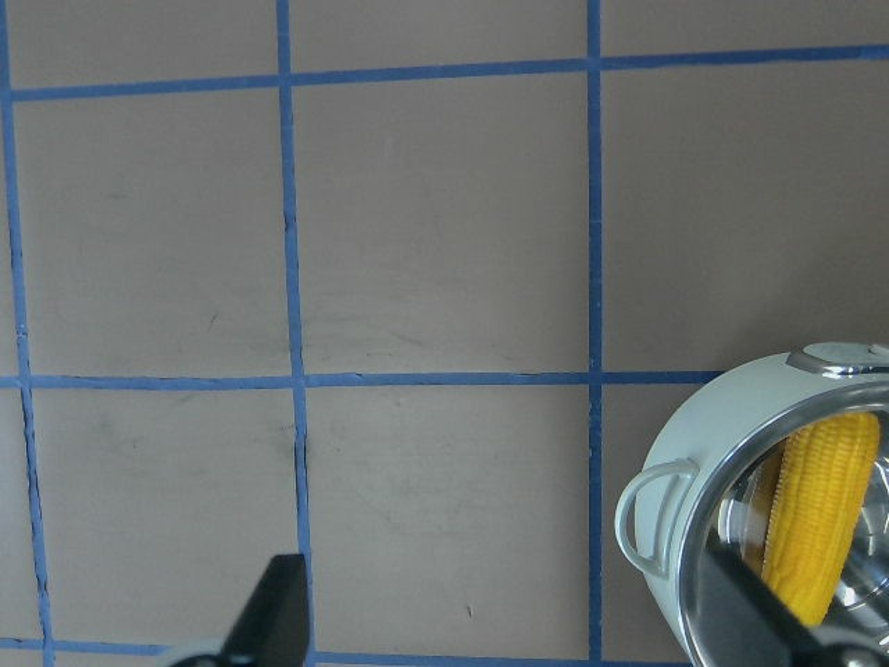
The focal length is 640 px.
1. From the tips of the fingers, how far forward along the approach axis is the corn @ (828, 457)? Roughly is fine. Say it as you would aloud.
Two hundred forty-one millimetres.
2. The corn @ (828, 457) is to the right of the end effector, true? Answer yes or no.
Yes.
